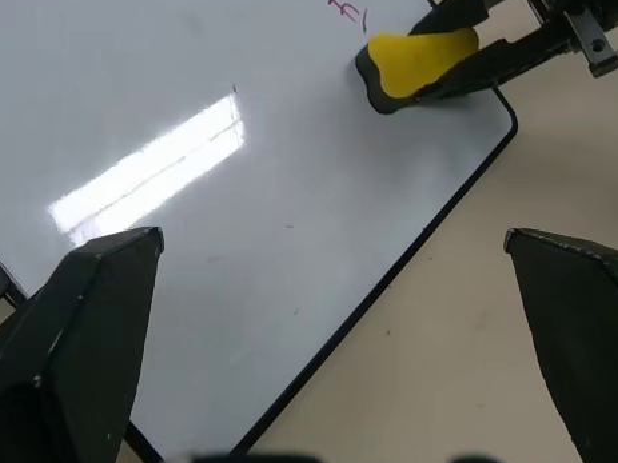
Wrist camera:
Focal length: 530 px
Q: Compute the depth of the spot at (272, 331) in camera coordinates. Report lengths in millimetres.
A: 214 millimetres
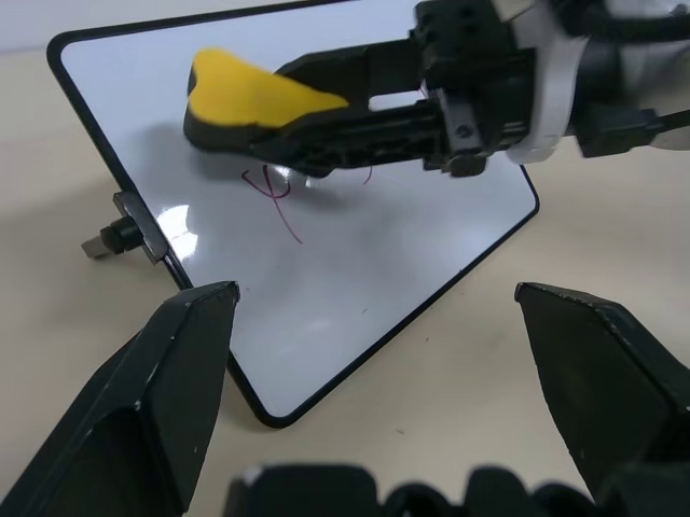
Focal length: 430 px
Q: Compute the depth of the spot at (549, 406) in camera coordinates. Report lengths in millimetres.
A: 88 millimetres
